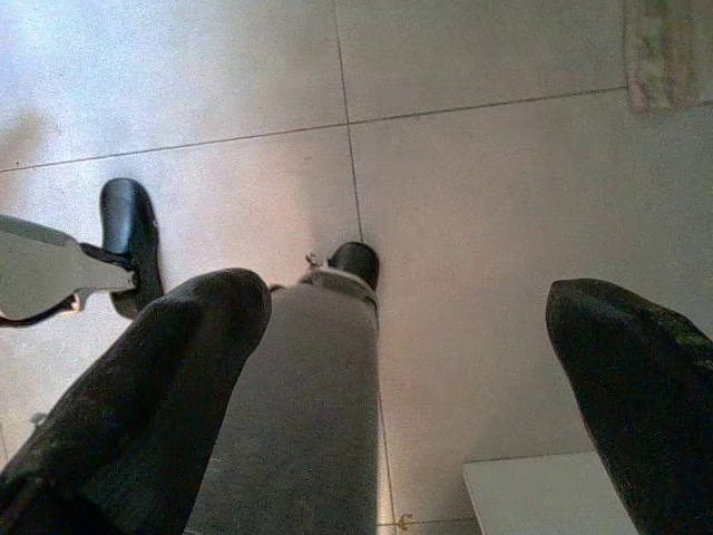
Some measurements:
Pixel x=469, y=293 sits 60.9 centimeters from the camera.
Pixel x=430, y=394 and pixel x=264, y=110 are 43.9 centimeters apart.
Looking at pixel x=457, y=466 and pixel x=264, y=110, the one further back is pixel x=457, y=466.
Measured from the camera, pixel x=94, y=103 is 57.3 centimeters away.
